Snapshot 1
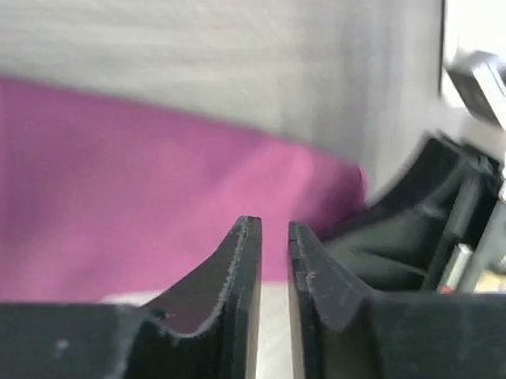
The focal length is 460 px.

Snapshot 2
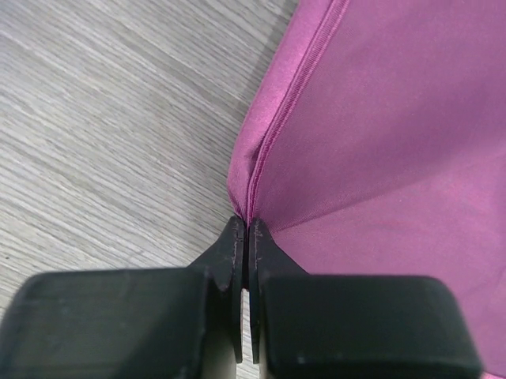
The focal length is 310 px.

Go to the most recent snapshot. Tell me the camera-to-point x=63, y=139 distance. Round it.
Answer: 13 centimeters from the camera.
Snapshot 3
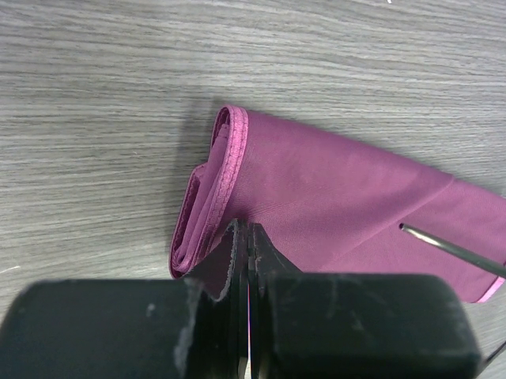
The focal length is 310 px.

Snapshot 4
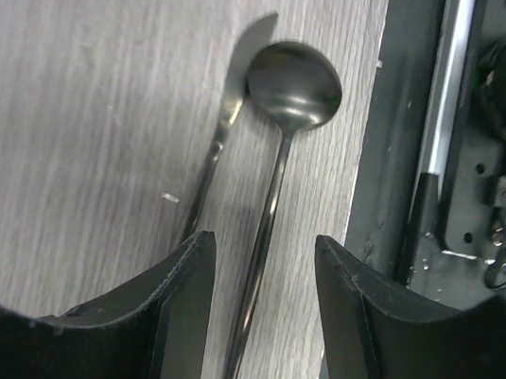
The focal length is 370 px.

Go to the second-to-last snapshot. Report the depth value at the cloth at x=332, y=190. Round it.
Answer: Maybe 17 centimeters.
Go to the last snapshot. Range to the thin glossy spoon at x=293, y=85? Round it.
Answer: 19 centimeters.
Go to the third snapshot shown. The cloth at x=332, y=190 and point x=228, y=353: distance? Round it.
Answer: It's about 12 centimeters.
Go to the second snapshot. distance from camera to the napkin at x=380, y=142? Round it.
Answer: Roughly 14 centimeters from the viewpoint.
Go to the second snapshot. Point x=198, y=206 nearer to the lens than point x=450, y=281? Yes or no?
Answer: Yes.
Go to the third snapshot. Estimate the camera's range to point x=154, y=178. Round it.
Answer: It's about 14 centimeters away.
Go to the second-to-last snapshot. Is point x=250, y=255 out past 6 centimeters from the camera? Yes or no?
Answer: Yes.
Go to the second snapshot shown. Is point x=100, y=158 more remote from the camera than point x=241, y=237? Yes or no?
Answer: Yes.
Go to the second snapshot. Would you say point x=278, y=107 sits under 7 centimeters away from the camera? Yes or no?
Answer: No.
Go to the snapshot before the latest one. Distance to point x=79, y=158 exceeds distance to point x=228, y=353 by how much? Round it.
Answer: Around 6 centimeters deeper.
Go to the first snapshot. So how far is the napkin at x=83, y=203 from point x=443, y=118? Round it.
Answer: I'd say 41 centimeters.
